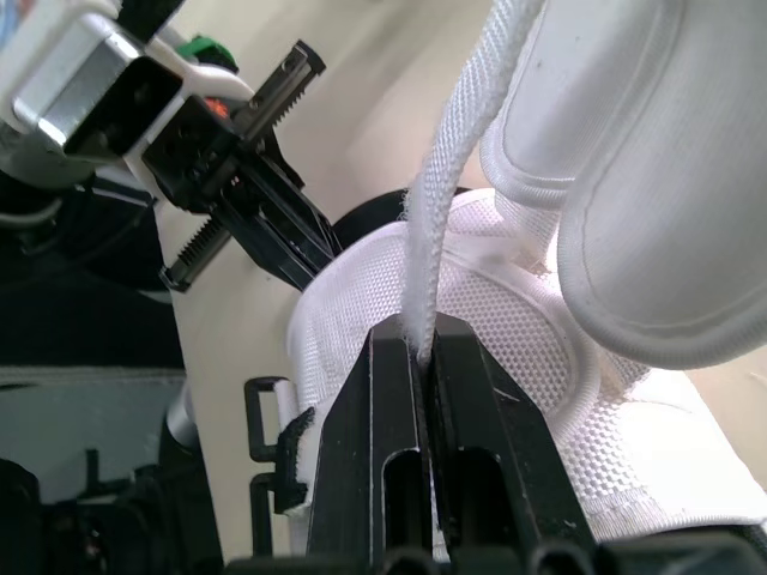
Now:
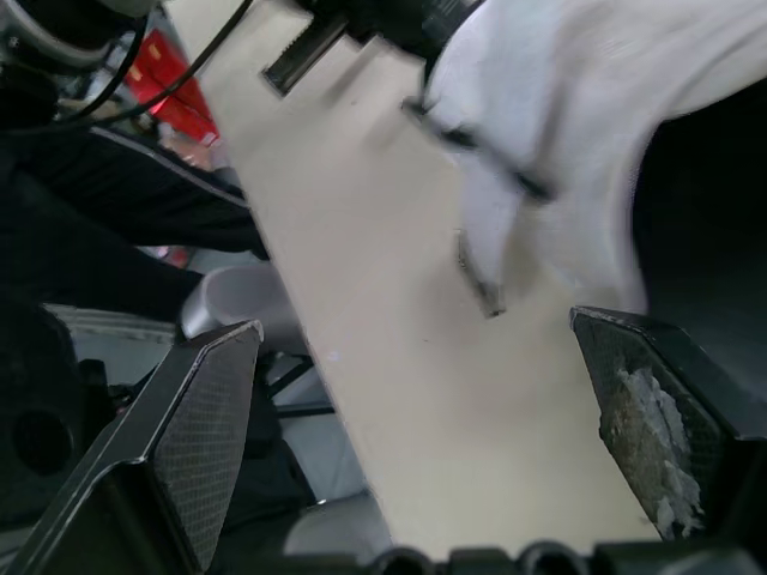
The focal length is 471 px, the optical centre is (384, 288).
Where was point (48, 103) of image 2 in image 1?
[13, 257]
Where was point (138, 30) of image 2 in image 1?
[83, 193]
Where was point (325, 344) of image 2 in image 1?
[235, 526]
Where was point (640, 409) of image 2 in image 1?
on the gripper
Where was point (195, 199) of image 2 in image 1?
hidden
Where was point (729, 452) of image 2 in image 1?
on the gripper
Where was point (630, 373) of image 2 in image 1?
on the gripper
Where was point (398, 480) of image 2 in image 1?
out of view
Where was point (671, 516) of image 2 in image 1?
on the gripper
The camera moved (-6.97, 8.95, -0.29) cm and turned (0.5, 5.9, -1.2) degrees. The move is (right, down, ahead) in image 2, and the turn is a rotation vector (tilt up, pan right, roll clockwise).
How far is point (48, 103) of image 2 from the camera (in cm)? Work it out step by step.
In image 1: (13, 257)
Lens distortion: small
Corrected for the turn = (13, 257) rotated by (-0.5, -5.9, 1.2) degrees = (-72, 249)
Parallax in y = 249 − 103 = 146 px
Pixels from centre = 249 − 288 = -39 px
Depth = (focal length × move down − pixels from centre × move ahead) ÷ parallax = (471 × 8.95 − (-39) × (-0.29)) ÷ 146 = (4215.45 − 11.31) ÷ 146 = 4204.14 ÷ 146 = 28.8 cm
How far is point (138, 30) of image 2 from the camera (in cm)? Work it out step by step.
In image 1: (83, 193)
Lens distortion: small
Corrected for the turn = (83, 193) rotated by (-0.5, -5.9, 1.2) degrees = (13, 183)
Parallax in y = 183 − 30 = 153 px
Pixels from centre = 183 − 288 = -105 px
Depth = (focal length × move down − pixels from centre × move ahead) ÷ parallax = (471 × 8.95 − (-105) × (-0.29)) ÷ 153 = (4215.45 − 30.45) ÷ 153 = 4185 ÷ 153 = 27.4 cm
